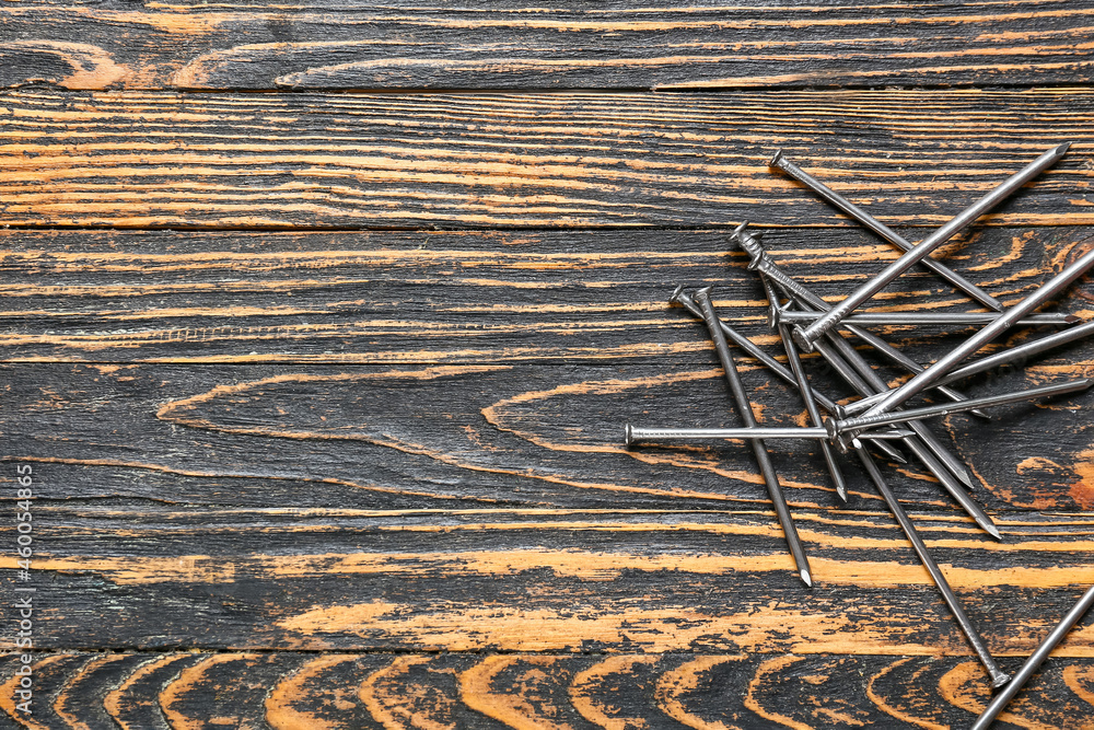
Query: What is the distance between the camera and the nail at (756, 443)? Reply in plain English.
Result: Maybe 0.293 m.
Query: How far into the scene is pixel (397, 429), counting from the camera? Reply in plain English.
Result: That's 0.300 m.
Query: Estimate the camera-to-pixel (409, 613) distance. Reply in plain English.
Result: I'd estimate 0.292 m.
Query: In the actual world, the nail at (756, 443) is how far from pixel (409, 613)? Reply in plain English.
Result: It comes to 0.121 m.
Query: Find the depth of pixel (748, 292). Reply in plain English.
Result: The camera is 0.304 m from pixel (748, 292).
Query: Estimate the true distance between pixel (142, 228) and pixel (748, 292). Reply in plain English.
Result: It comes to 0.199 m.
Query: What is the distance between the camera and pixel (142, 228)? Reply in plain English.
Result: It's about 0.307 m away.
